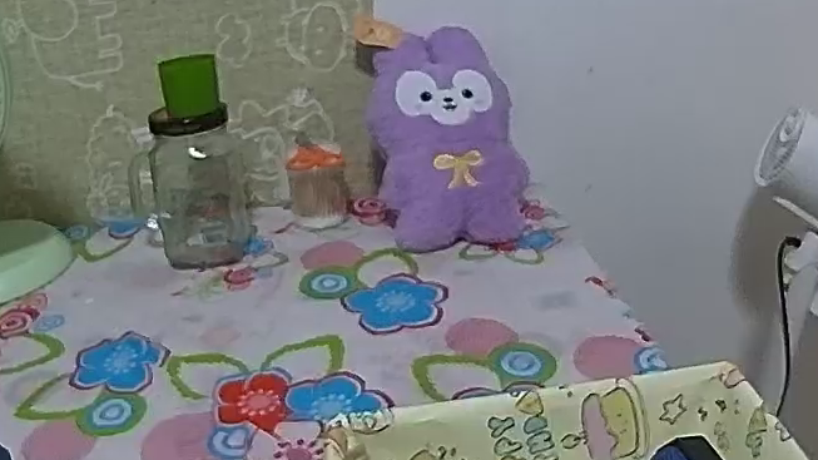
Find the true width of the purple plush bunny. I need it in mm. about 117 millimeters
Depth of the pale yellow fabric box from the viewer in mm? about 329 millimeters
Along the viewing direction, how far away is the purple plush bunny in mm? about 672 millimeters
